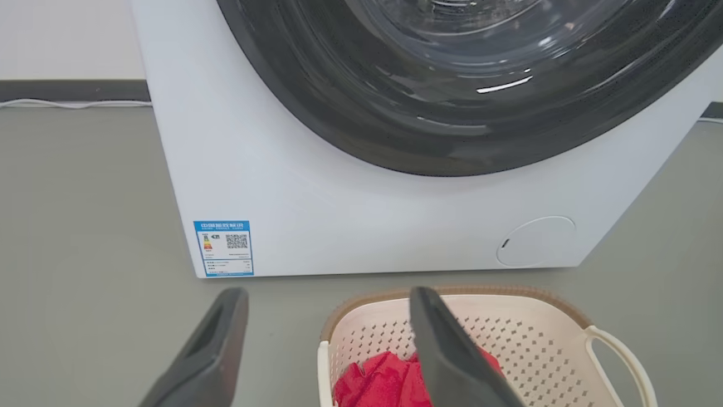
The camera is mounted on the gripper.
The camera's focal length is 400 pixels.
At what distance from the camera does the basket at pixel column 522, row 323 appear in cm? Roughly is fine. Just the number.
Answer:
46
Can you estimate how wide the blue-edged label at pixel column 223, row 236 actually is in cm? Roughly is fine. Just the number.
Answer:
6
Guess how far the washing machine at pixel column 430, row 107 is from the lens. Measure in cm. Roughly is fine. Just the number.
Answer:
37
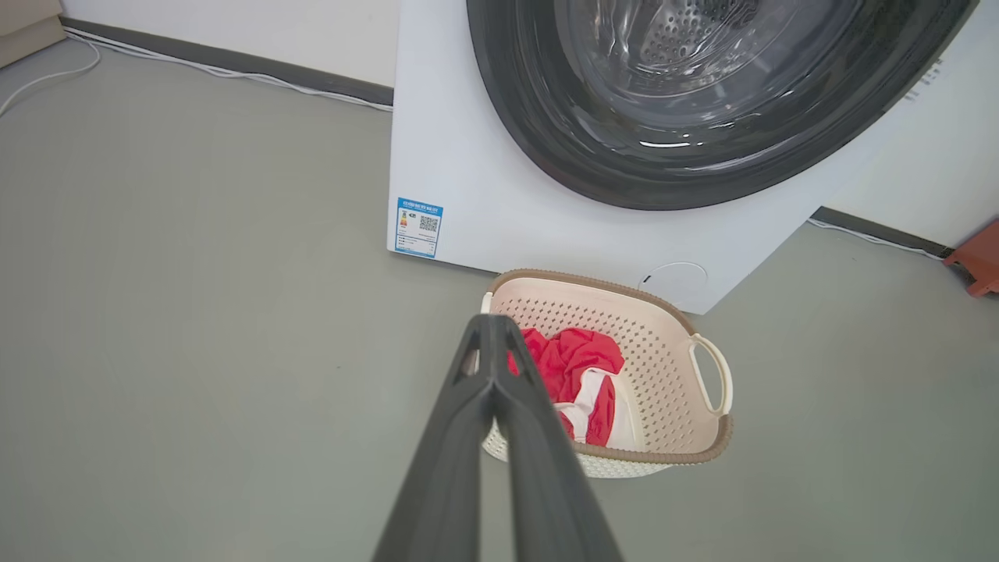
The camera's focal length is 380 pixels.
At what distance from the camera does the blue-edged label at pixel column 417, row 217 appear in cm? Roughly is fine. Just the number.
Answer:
57
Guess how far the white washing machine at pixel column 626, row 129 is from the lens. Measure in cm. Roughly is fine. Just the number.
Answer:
45
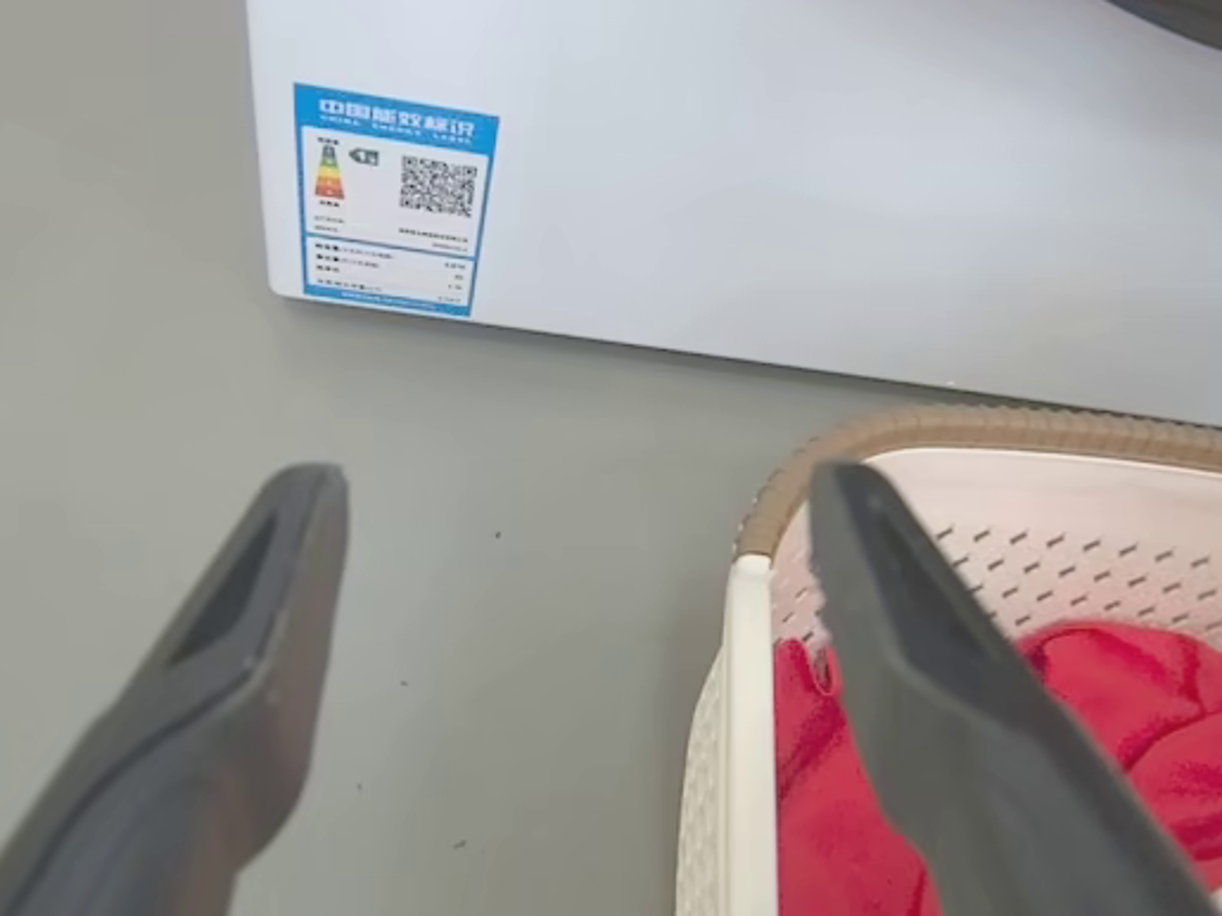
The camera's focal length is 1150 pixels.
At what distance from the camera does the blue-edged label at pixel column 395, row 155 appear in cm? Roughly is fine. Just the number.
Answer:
38
